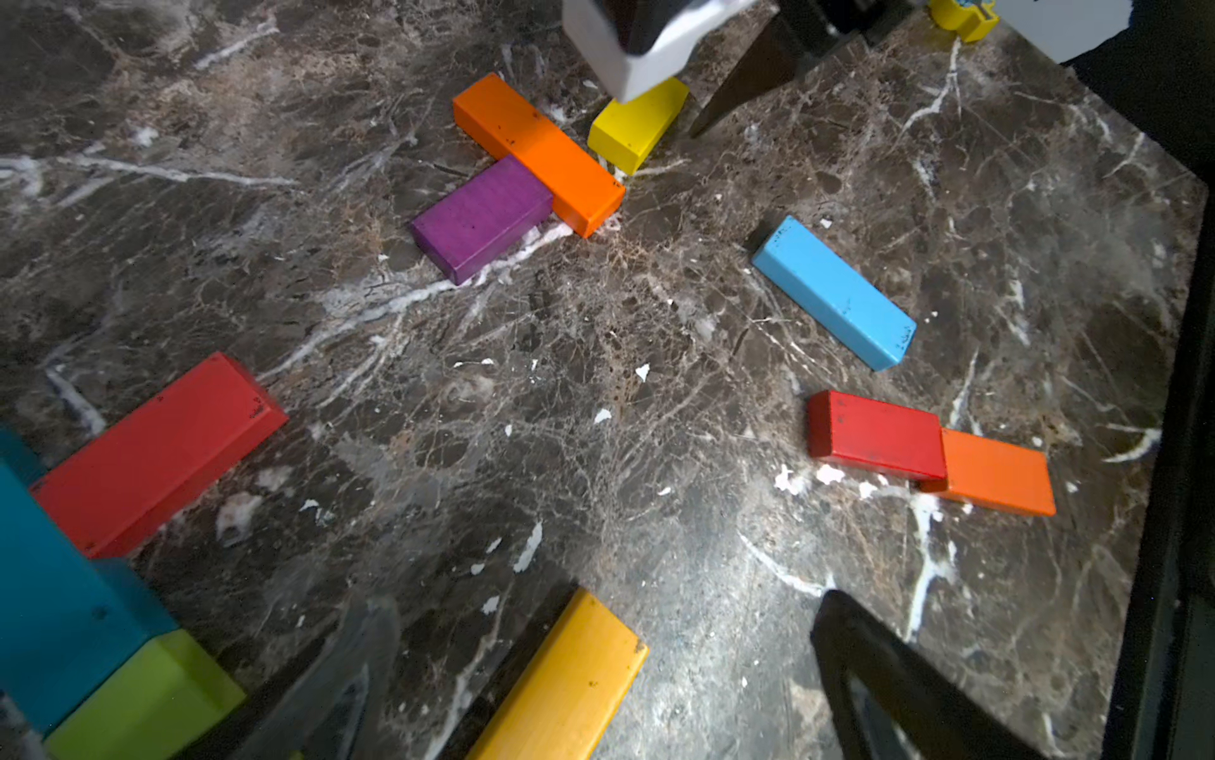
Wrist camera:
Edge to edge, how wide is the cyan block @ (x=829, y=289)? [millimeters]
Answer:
32 mm
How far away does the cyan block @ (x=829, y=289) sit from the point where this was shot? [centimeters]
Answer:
21.7 cm
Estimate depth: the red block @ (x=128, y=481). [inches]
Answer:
5.3 in
